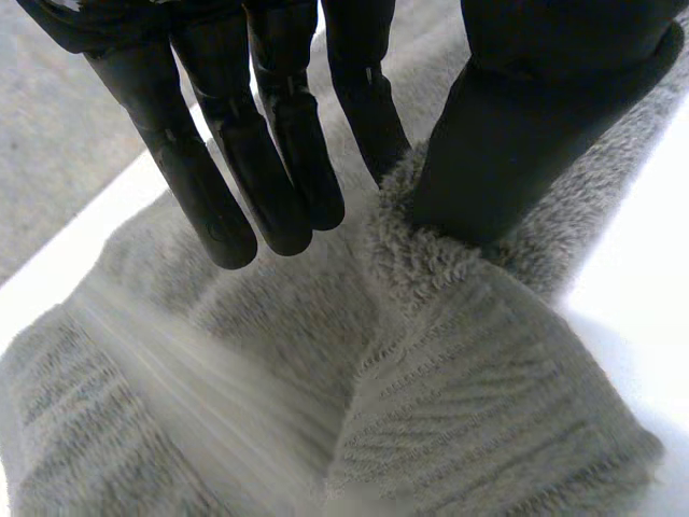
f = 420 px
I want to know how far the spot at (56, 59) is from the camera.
Roughly 19.9 in from the viewpoint.
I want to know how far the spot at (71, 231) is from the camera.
Roughly 20.4 in from the viewpoint.
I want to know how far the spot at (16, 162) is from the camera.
Roughly 19.8 in from the viewpoint.
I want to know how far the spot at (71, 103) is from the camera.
Roughly 20.6 in from the viewpoint.
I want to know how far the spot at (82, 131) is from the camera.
Roughly 21.2 in from the viewpoint.
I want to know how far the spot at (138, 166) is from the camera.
Roughly 21.8 in from the viewpoint.
